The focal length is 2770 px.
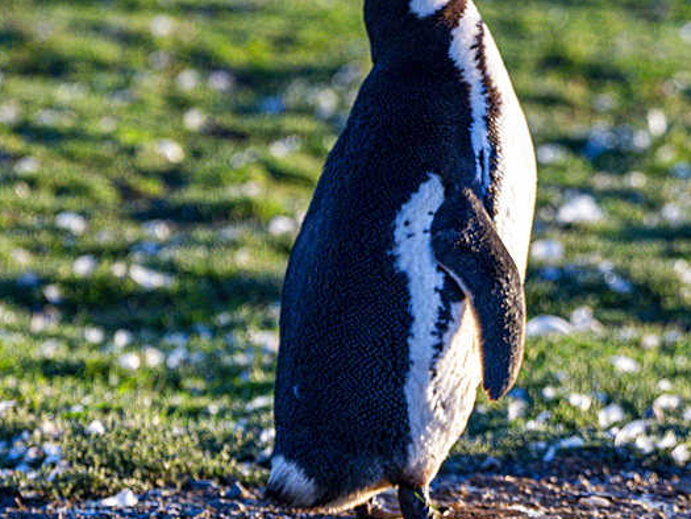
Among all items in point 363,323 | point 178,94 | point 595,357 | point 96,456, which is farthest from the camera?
point 178,94

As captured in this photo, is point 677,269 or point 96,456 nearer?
point 96,456

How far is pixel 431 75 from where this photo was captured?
38.8 feet

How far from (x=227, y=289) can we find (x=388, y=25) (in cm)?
809

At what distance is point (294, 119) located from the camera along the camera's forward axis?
27.1 metres

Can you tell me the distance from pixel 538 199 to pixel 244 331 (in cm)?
617

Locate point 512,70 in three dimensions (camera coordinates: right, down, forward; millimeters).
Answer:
(1798, -2033, 29745)

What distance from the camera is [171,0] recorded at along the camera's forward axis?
33.1m

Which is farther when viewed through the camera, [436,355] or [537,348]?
[537,348]

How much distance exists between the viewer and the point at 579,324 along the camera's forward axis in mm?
18713

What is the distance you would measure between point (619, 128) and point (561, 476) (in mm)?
13982

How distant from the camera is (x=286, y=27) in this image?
3188 cm

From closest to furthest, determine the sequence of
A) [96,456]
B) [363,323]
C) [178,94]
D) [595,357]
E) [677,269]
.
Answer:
[363,323]
[96,456]
[595,357]
[677,269]
[178,94]

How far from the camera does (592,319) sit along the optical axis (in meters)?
19.1

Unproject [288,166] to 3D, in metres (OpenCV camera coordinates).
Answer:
(-0.50, -0.83, 24.73)

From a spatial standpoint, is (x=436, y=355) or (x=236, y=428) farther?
(x=236, y=428)

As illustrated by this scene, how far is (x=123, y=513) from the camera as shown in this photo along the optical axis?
12.7 meters

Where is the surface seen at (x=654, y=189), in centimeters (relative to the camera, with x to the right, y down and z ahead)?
(275, -62, 2451)

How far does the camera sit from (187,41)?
30.7 m

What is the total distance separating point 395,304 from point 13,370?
17.1 ft

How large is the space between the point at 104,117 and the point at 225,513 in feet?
46.3

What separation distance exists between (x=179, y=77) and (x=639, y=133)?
5.25 m

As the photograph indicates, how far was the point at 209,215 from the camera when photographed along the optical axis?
2306 centimetres
